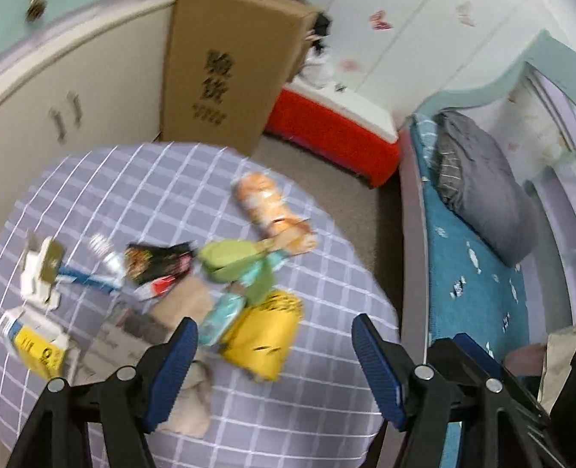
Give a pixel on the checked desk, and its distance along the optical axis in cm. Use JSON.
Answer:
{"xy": [271, 437], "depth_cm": 22.5}

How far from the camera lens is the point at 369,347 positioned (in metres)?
0.10

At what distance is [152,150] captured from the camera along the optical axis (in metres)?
0.34

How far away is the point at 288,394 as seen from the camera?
0.26 m

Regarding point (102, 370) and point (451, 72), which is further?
point (451, 72)

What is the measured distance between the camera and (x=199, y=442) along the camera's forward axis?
7.73 inches

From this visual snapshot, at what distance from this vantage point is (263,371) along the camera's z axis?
221mm

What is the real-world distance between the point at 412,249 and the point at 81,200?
3.697 feet

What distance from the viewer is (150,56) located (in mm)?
671

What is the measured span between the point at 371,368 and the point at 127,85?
96.7 centimetres

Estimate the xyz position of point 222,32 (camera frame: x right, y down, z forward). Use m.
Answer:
(-0.202, -0.673, 0.661)

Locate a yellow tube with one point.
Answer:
[32,343]

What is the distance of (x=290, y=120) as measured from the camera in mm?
1313

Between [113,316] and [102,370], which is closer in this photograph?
[102,370]

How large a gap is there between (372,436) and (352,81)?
1.66m

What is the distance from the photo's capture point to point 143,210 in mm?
293

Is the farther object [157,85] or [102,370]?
[157,85]

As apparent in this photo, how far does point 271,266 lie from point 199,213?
0.12m

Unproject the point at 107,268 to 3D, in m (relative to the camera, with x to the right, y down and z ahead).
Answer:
(-0.197, 0.035, 0.237)
